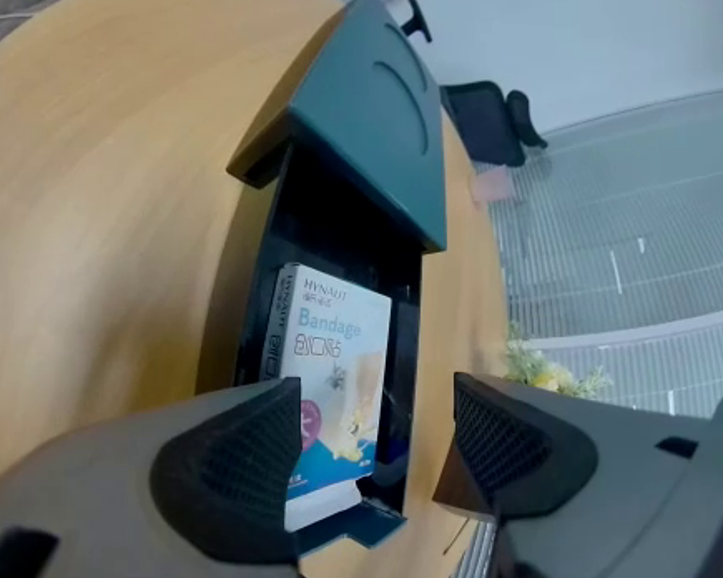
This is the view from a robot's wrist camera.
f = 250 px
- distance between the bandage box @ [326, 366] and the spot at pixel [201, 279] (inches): 3
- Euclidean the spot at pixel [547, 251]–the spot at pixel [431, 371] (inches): 31
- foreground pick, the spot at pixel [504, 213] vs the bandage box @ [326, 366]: bandage box @ [326, 366]
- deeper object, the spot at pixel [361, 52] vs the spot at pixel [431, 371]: spot at pixel [431, 371]
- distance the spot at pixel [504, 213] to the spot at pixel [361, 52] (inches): 41
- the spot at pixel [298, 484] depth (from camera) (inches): 4
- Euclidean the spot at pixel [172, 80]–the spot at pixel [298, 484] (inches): 9
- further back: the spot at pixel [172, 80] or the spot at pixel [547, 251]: spot at pixel [547, 251]
